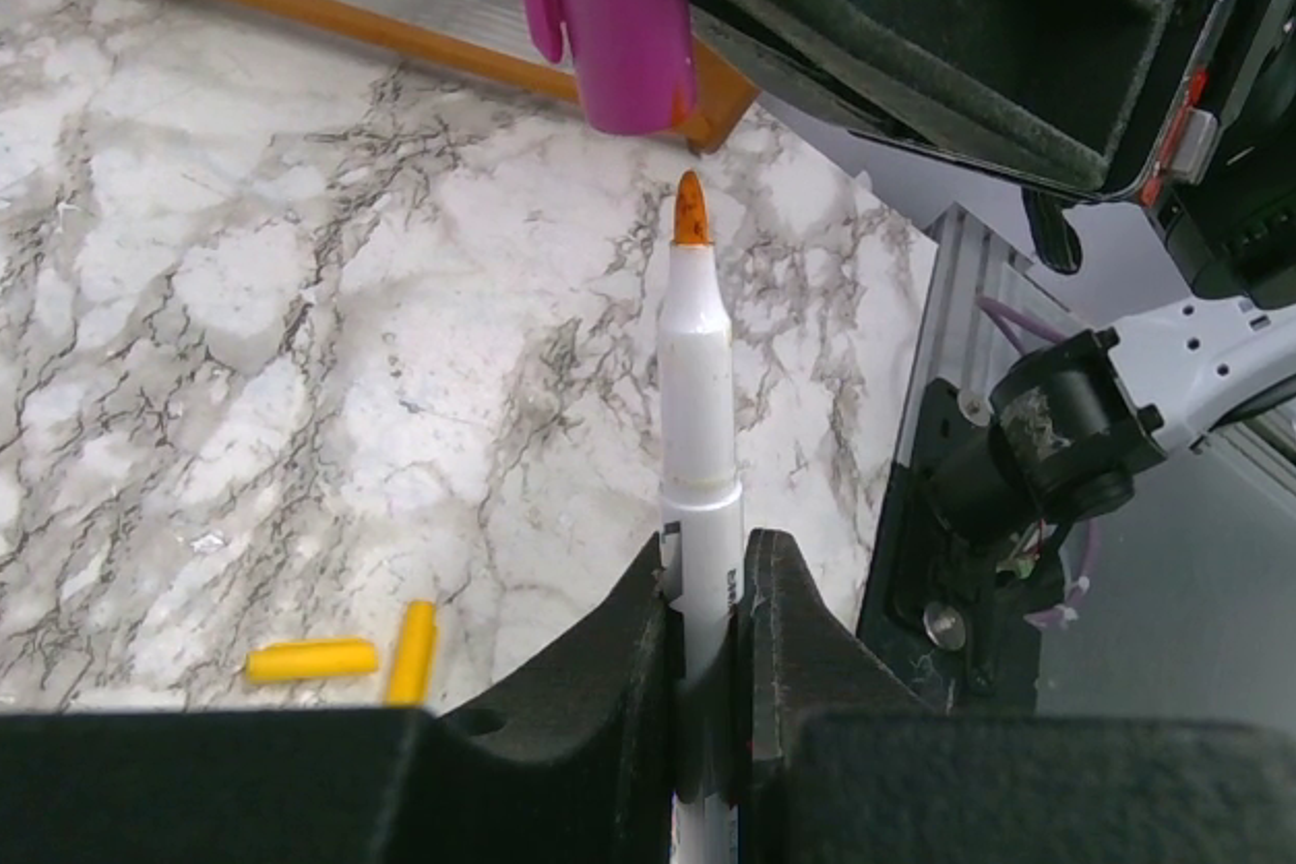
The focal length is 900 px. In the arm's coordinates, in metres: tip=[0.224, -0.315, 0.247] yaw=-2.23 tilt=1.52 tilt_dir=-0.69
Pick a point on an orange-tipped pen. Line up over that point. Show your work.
Orange-tipped pen: at (691, 240)
Spot straight below the gripper: (378, 834)
Offset right in the image ≈ -0.035 m, after correcting for the viewing angle (in raw pixels, the point is right of the landing spot)
Offset up in the image ≈ 0.003 m
Image right, in the arm's axes = (cos(yaw), sin(yaw)) = (cos(-2.23), sin(-2.23)) = (-0.612, -0.790)
Image up, in the arm's axes = (-sin(yaw), cos(yaw)) = (0.790, -0.612)
Move = offset right * image right + offset up * image up = -0.035 * (-0.612, -0.790) + 0.003 * (0.790, -0.612) = (0.024, 0.026) m
Target = tip + move = (0.224, -0.315) + (0.024, 0.026) = (0.248, -0.289) m
Length of the move = sqrt(0.024^2 + 0.026^2) = 0.035 m
Lined up before moving (within 0.02 m)? 0.035 >= 0.02, so no
